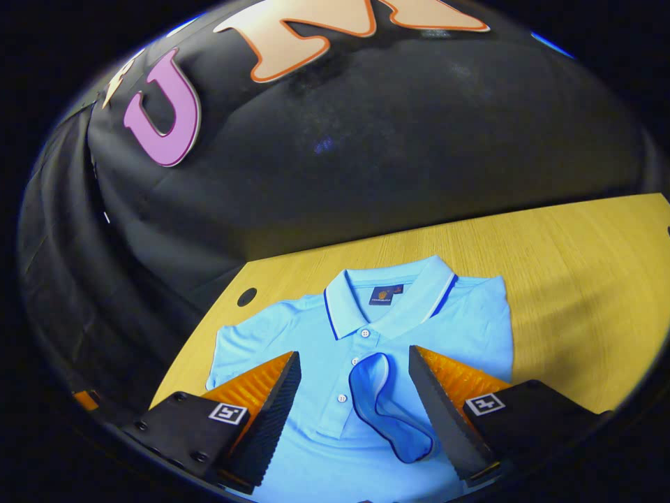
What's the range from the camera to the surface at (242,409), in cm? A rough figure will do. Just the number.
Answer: 6
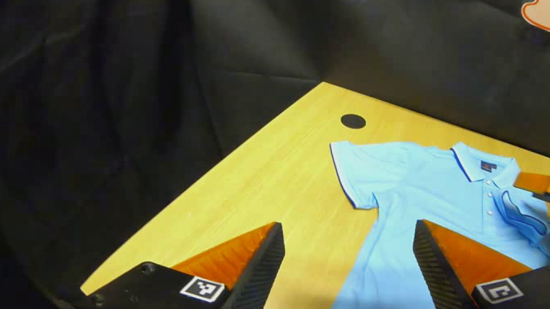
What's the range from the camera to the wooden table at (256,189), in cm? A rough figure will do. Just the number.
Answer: 38
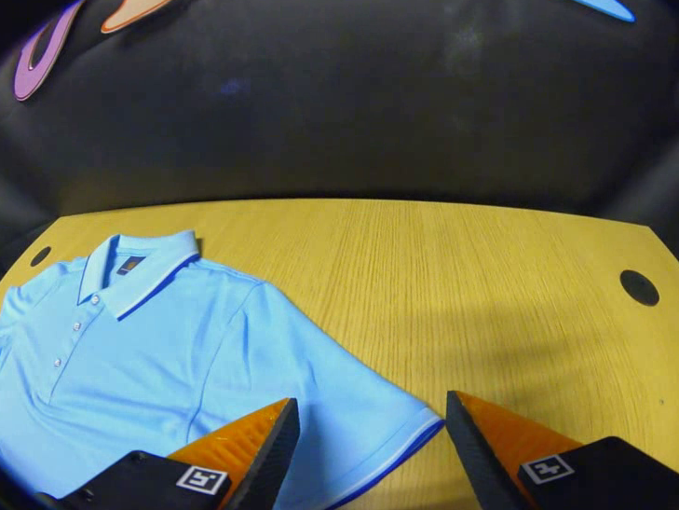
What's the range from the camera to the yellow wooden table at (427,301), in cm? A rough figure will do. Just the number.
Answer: 21
